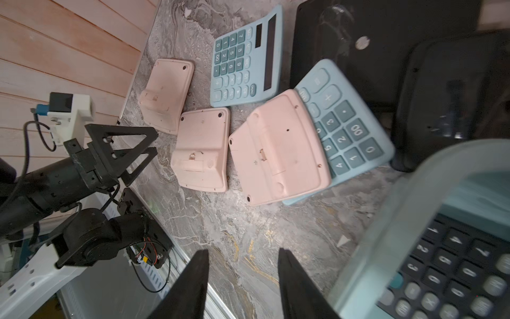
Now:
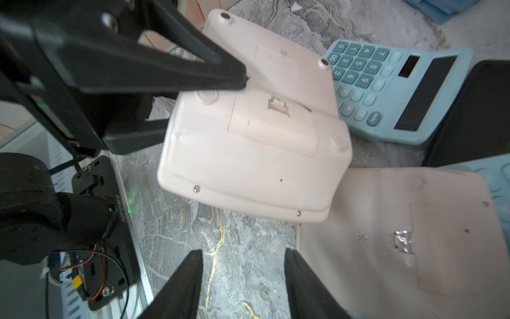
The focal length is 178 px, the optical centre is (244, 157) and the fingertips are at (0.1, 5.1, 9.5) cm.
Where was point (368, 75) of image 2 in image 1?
[240, 59]
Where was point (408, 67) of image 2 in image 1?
[259, 36]
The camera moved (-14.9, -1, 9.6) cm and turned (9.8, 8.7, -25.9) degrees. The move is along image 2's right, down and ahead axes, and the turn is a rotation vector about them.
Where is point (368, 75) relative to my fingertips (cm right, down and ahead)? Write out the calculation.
In image 1: (240, 59)
Lens distortion: small
With the camera's turn undone = (240, 59) rotated by (-9.8, -8.7, 25.9) degrees = (249, 96)
Disparity in x = 249 - 368 = -119 px
Pixels from centre = 249 - 244 = 5 px
Depth = (focal length × move right - pixels from centre × move ahead) / disparity = (178 × (-14.9) - 5 × 9.6) / (-119) = (-2652.2 - 48) / (-119) = -2700.2 / (-119) = 22.7 cm
Right of the camera ≈ 15.8 cm
Down from the camera ≈ -9.7 cm
Offset = (right, down, depth) - fingertips = (15.8, -9.7, 22.7) - (0.1, 5.1, 9.5) = (15.7, -14.8, 13.2) cm
If I closed now, would that point be between the fingertips? no
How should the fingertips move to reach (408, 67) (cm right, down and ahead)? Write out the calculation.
In image 1: (259, 36)
Lens distortion: small
With the camera's turn undone = (259, 36) rotated by (-9.8, -8.7, 25.9) degrees = (272, 88)
Disparity in x = 272 - 408 = -136 px
Pixels from centre = 272 - 244 = 28 px
Depth = (focal length × move right - pixels from centre × move ahead) / disparity = (178 × (-14.9) - 28 × 9.6) / (-136) = (-2652.2 - 268.8) / (-136) = -2921 / (-136) = 21.5 cm
Right of the camera ≈ 19.8 cm
Down from the camera ≈ -10.1 cm
Offset = (right, down, depth) - fingertips = (19.8, -10.1, 21.5) - (0.1, 5.1, 9.5) = (19.7, -15.2, 12.0) cm
If I closed now, would that point be between the fingertips? no
